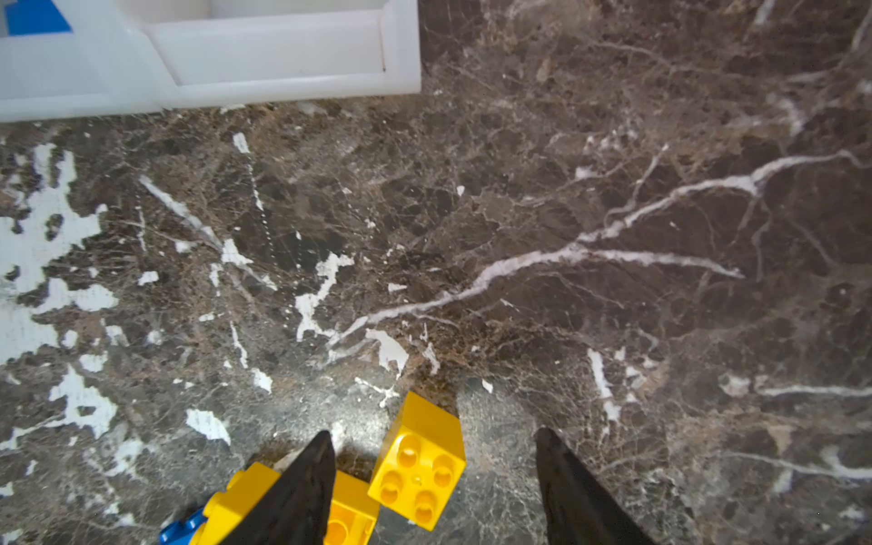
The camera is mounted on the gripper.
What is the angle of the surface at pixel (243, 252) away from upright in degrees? 90
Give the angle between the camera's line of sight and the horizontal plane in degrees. 89
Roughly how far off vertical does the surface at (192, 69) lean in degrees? 50
